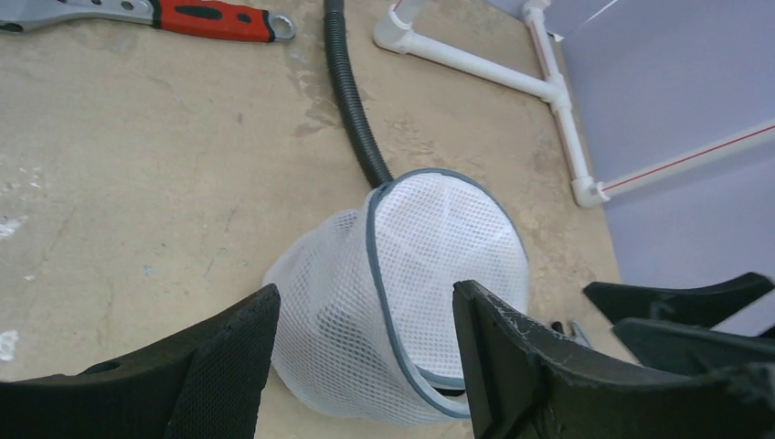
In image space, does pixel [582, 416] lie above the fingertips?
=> no
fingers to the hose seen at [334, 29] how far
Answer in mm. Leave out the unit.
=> 375
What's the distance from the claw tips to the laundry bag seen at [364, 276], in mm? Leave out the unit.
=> 87
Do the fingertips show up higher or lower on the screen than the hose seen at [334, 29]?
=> lower
